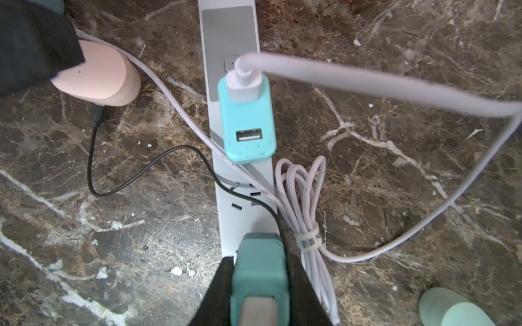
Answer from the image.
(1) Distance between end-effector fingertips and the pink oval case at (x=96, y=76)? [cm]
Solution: About 17.0 cm.
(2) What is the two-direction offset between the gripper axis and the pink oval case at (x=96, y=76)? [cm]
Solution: 12.4 cm left, then 8.1 cm up.
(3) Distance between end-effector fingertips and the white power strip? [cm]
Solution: About 15.3 cm.
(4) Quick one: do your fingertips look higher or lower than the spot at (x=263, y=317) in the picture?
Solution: Higher.
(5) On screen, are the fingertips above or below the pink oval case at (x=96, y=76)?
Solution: Below.
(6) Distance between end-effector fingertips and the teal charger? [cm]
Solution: About 1.8 cm.
